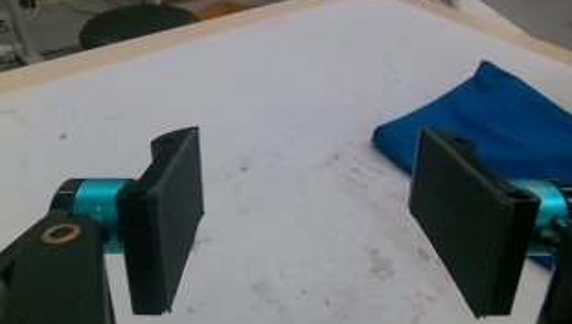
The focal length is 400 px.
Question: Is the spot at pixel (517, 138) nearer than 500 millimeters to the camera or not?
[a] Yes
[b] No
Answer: a

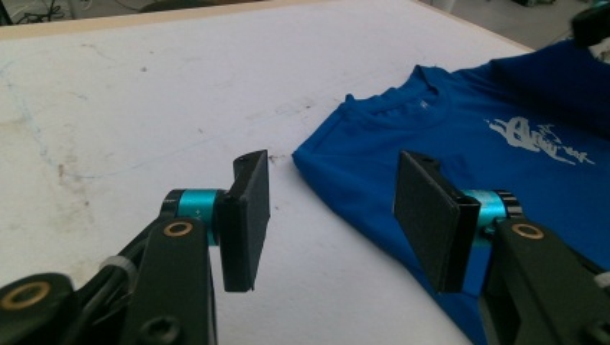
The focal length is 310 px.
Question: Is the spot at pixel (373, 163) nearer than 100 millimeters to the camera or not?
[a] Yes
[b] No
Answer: b

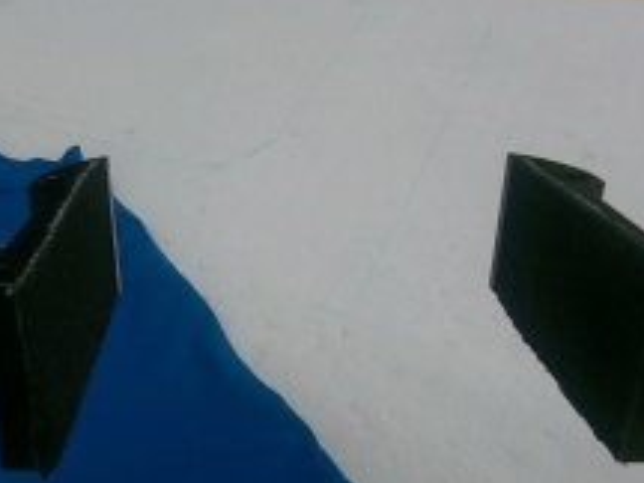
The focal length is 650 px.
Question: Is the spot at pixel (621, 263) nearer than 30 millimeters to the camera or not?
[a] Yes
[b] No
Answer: b

